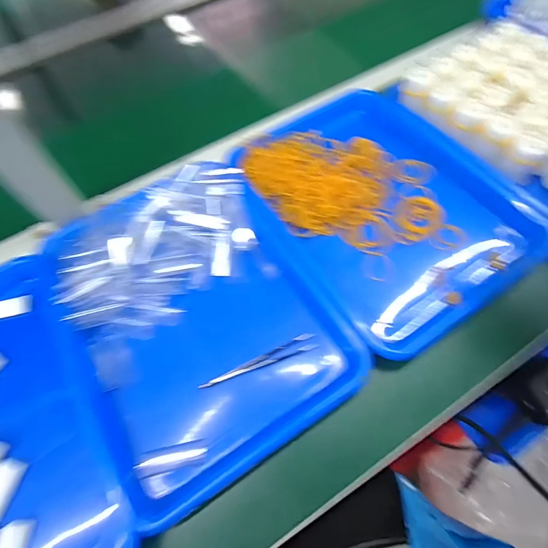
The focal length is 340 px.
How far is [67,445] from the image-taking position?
0.310 metres

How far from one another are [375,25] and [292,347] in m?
2.449

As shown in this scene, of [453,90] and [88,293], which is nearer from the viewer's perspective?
[88,293]

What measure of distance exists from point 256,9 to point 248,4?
0.056 m

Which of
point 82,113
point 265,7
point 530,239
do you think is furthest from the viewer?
point 265,7

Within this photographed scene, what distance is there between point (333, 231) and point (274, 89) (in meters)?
2.335

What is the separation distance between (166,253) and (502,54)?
0.498 m

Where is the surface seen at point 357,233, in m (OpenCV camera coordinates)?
(0.097, -0.048, 0.401)

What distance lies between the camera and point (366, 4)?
6.567 feet

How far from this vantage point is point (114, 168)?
1.019 metres

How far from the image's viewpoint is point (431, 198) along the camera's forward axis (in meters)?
0.421

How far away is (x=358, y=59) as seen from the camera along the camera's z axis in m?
2.231

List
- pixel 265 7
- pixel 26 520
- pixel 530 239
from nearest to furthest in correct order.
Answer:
pixel 26 520
pixel 530 239
pixel 265 7

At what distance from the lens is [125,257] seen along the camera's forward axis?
1.215 ft

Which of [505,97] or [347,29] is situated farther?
[347,29]

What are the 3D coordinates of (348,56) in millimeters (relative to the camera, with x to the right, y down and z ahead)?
(489, -1458, 2240)

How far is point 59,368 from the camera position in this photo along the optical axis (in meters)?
0.327

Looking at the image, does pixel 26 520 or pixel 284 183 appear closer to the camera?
pixel 26 520

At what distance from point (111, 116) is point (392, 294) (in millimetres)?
1022

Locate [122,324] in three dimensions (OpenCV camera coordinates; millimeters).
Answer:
(-159, 52, 353)

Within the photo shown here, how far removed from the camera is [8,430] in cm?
31.3

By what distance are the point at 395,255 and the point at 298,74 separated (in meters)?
2.353

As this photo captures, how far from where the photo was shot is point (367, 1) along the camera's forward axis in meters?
1.987
